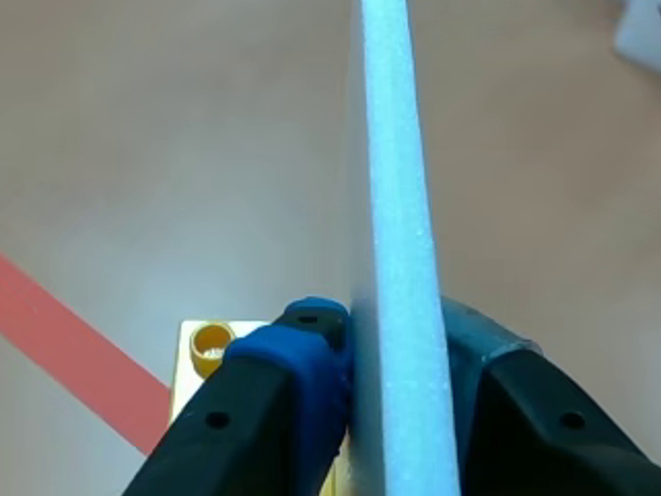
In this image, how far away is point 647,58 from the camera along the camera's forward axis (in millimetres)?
349

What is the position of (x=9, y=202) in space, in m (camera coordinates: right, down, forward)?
(-0.112, -0.016, 0.280)

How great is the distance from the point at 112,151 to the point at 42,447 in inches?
4.72

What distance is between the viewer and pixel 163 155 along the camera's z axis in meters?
0.299

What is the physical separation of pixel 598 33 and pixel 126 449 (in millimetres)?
270

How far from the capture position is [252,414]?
9.2 centimetres

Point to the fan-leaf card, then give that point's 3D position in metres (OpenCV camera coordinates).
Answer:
[402,260], at (0.008, 0.001, 0.091)

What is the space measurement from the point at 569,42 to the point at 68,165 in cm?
21.6

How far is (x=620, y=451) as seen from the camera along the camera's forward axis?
0.084m

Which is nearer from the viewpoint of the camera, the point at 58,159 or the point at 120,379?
the point at 120,379

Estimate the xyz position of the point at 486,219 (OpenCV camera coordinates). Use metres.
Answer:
(0.055, -0.010, 0.288)

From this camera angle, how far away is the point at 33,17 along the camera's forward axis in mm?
349

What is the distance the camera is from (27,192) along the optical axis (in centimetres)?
28.4

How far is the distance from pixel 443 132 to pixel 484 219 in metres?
0.045

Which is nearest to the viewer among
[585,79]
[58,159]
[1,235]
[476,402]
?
[476,402]

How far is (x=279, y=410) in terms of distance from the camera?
0.098 meters

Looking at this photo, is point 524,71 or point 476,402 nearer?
point 476,402

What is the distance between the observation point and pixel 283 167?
0.298 metres
